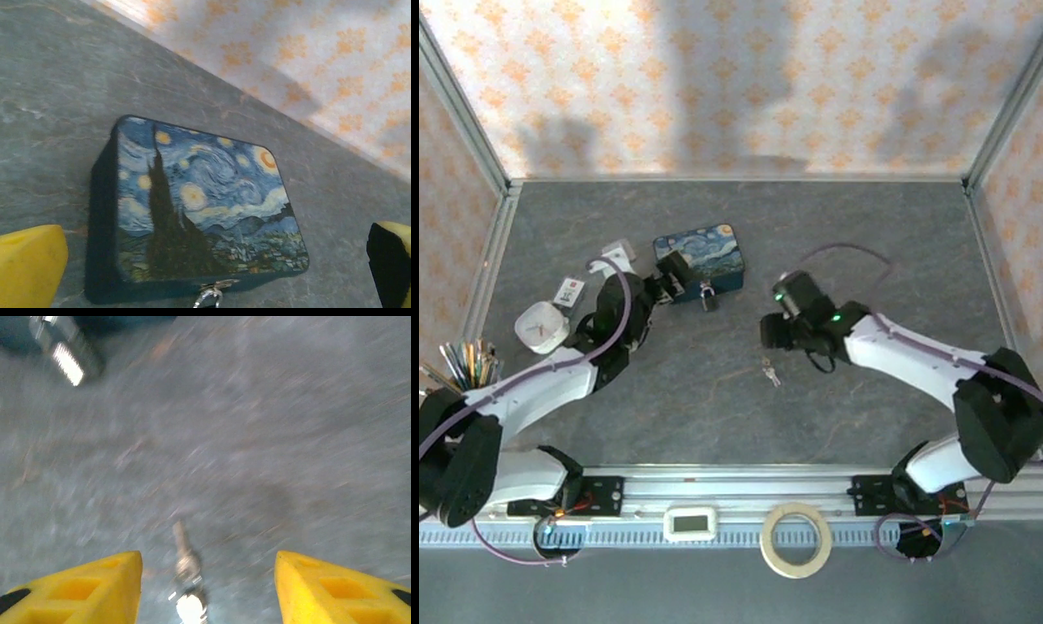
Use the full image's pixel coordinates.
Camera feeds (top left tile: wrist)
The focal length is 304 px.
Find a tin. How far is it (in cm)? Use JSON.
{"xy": [200, 202], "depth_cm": 23.6}
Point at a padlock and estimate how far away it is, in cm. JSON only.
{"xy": [208, 298], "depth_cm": 23.8}
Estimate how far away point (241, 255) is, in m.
0.23
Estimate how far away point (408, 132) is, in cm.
63.2
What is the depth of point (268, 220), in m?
0.26
